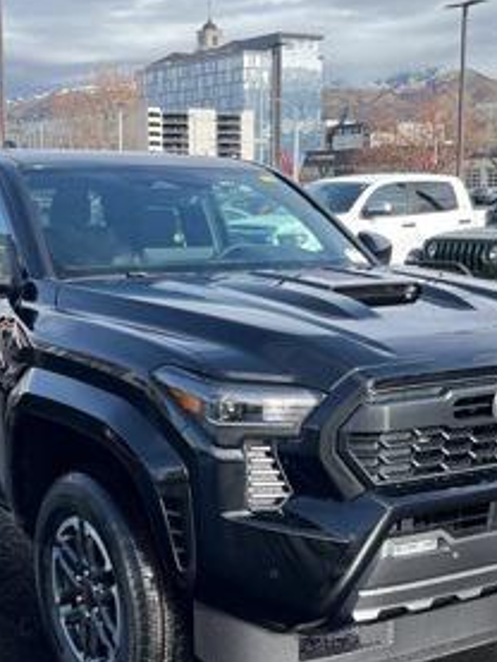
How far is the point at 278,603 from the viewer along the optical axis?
11.1ft

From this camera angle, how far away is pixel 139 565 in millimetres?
3777

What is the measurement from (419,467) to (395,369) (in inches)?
11.7

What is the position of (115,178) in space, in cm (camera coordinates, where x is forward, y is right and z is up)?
(520, -55, 63)

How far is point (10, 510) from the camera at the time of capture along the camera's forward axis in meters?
4.71

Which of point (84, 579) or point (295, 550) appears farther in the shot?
point (84, 579)

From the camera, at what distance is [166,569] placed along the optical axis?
3.73 m

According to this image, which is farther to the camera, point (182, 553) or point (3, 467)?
point (3, 467)

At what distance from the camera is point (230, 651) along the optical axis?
3.53 meters

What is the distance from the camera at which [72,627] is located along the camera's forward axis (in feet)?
13.7

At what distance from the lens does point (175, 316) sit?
395cm

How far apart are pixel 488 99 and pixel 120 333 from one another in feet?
243

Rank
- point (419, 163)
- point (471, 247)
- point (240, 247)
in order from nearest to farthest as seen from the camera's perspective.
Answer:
point (240, 247)
point (471, 247)
point (419, 163)

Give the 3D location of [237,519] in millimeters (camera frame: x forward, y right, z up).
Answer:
(3461, -30, -538)

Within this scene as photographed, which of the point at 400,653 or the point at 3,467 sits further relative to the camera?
the point at 3,467

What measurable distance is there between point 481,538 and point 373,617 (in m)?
0.45

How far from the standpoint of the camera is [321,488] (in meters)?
3.46

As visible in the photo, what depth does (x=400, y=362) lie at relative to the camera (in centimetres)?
361

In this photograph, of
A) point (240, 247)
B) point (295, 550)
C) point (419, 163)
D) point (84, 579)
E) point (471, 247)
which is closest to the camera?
point (295, 550)

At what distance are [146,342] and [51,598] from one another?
3.51 ft

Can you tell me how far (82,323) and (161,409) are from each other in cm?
65

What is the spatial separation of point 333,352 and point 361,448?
30 centimetres

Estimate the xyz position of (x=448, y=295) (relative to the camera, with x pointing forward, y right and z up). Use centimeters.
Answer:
(453, 72, 12)
